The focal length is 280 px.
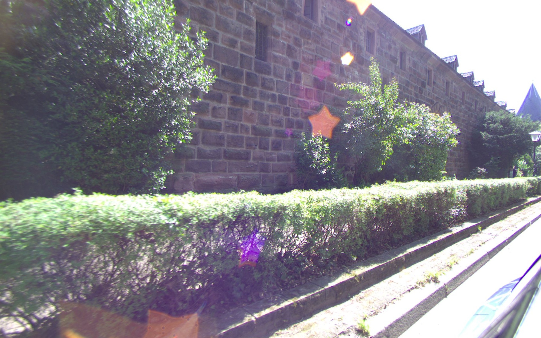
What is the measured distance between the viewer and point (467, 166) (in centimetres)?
2540

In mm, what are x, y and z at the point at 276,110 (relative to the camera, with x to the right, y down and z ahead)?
(335, -1872, 9816)

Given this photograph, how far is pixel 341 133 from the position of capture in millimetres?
11252

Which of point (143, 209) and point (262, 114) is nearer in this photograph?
point (143, 209)

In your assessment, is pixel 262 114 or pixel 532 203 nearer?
pixel 262 114

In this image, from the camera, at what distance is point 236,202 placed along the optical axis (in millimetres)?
7890

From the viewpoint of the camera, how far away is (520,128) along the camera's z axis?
2357 cm

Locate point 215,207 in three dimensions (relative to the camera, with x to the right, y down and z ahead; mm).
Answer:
(-1439, 1126, 7781)

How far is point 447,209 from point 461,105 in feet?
72.5

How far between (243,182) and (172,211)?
9.50ft

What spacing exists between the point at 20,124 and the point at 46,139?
1.20 ft

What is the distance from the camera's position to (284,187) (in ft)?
33.5

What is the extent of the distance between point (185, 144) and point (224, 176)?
92.2 inches

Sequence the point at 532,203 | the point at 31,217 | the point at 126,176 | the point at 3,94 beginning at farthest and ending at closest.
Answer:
the point at 532,203 → the point at 31,217 → the point at 126,176 → the point at 3,94

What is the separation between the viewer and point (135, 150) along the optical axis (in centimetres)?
510

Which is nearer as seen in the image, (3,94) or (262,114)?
(3,94)

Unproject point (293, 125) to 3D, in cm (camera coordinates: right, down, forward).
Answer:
(97, -143, 1031)

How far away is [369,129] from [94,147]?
27.4ft

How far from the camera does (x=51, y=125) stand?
4.56 metres

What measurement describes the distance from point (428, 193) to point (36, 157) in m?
6.33

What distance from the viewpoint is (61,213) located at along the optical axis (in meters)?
5.85

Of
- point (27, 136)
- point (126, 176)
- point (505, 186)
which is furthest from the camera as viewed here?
point (505, 186)

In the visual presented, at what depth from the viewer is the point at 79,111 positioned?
4.75 m
